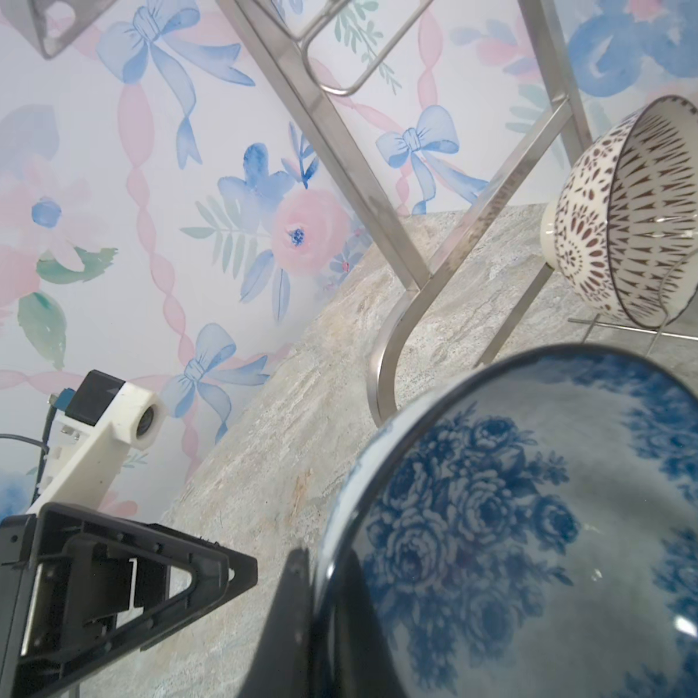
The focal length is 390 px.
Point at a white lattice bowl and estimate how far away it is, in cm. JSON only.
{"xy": [627, 243], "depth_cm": 26.1}
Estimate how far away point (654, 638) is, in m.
0.113
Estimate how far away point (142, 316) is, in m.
0.521
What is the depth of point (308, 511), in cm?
37.6
